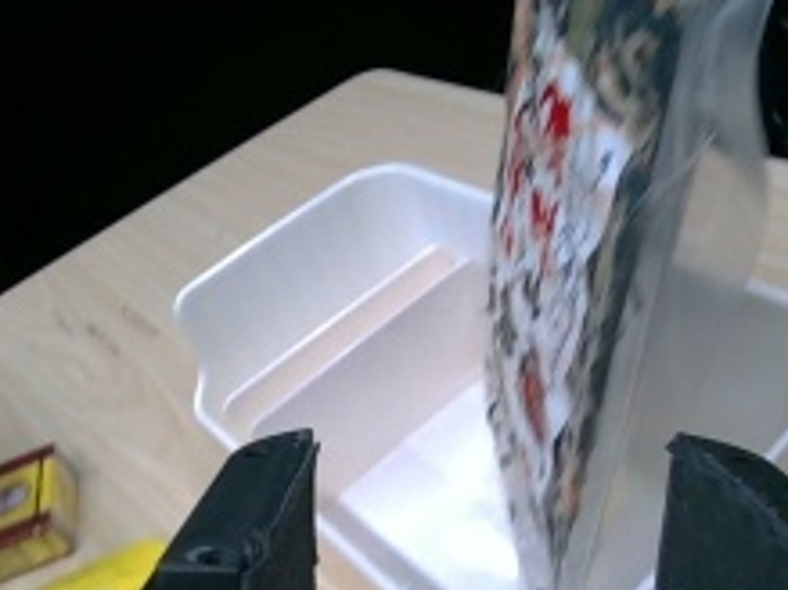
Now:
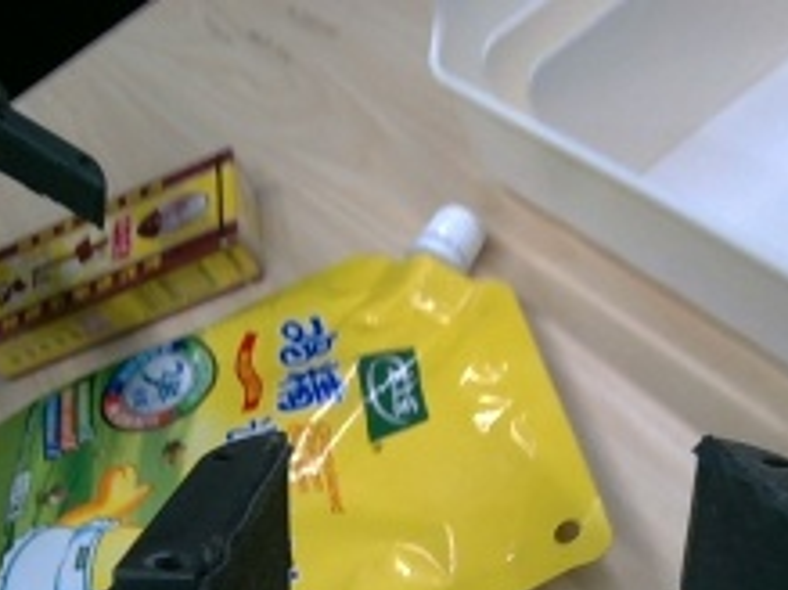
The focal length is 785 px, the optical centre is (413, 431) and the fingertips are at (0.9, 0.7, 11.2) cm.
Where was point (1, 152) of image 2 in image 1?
out of view
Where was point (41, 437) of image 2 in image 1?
out of view
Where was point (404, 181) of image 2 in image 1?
[193, 473]
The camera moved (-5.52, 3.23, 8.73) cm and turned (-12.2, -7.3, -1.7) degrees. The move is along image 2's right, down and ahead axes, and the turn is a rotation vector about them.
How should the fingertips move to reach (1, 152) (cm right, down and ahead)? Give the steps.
Match in image 1: out of view, so can't triangulate
Estimated depth ≈ 25.1 cm
Right of the camera = (x − centre x) × depth / focal length = (1 − 413) × 25.1 / 785 = -13.2 cm
Down from the camera = (y − centre y) × depth / focal length = (152 − 431) × 25.1 / 785 = -8.9 cm
Offset = (right, down, depth) − fingertips = (-13.2, -8.9, 25.1) − (0.9, 0.7, 11.2) = (-14.1, -9.6, 13.9) cm
If I closed now, would that point be between the fingertips? no
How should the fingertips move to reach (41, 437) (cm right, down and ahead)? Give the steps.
Match in image 1: out of view, so can't triangulate
Estimated depth ≈ 27.4 cm
Right of the camera = (x − centre x) × depth / focal length = (41 − 413) × 27.4 / 785 = -13.0 cm
Down from the camera = (y − centre y) × depth / focal length = (437 − 431) × 27.4 / 785 = 0.2 cm
Offset = (right, down, depth) − fingertips = (-13.0, 0.2, 27.4) − (0.9, 0.7, 11.2) = (-13.9, -0.5, 16.2) cm
If I closed now, would that point be between the fingertips? no
